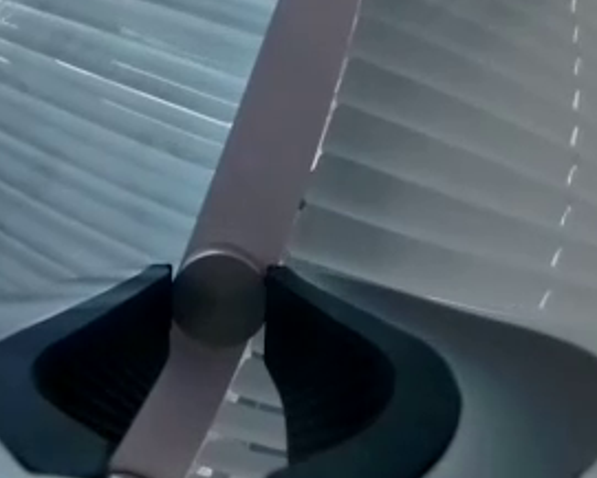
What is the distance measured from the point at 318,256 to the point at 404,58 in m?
0.101

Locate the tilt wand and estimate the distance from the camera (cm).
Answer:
(216, 302), 11.2 cm

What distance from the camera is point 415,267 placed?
16.4 cm

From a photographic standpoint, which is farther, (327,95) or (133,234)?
(133,234)

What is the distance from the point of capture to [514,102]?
16.6 centimetres

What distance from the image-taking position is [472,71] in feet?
0.514

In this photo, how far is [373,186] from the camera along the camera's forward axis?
153 mm

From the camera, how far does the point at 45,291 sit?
0.463 ft

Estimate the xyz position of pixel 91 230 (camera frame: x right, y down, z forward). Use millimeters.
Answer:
(-95, 2, 141)

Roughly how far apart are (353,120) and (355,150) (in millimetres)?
14

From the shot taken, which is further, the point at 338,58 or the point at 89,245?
the point at 89,245

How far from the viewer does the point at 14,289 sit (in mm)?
138

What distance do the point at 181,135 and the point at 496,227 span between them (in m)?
0.163

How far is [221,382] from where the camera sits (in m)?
0.124

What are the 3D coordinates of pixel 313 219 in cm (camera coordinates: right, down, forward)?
(0.7, -0.8, 14.9)

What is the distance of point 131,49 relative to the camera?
0.129 metres

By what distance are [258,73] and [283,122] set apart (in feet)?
0.061
